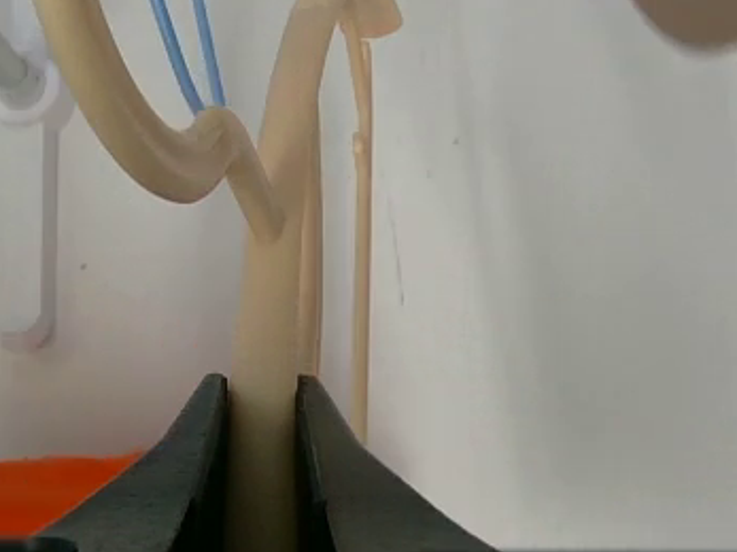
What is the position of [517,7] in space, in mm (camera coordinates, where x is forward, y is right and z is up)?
(564, 97, 178)

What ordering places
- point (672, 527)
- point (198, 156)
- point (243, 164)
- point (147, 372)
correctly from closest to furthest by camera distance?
point (198, 156)
point (243, 164)
point (672, 527)
point (147, 372)

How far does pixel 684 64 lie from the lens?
1.772ft

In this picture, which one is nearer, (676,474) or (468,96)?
(676,474)

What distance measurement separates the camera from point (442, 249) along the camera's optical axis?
0.53 m

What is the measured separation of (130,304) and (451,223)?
21.5cm

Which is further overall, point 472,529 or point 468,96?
point 468,96

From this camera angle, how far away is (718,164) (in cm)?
52.1

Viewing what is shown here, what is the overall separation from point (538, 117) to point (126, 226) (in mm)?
280

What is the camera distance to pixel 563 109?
0.54 metres

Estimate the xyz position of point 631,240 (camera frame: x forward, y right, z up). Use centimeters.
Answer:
(51.5, 15.6, 2.1)

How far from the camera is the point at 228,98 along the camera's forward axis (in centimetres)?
57.2

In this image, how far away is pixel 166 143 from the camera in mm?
113

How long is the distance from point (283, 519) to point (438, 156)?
0.44 m

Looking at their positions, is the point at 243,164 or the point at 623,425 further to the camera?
the point at 623,425

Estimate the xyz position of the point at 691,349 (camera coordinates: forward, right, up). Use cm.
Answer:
(49.5, 18.3, -4.2)

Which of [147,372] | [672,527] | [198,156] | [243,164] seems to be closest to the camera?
[198,156]

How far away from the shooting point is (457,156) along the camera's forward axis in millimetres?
541

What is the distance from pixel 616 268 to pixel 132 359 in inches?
12.06

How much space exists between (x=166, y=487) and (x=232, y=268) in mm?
453

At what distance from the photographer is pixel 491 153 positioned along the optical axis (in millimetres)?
539

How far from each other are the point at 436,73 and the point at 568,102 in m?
0.09

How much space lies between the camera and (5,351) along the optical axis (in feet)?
1.78
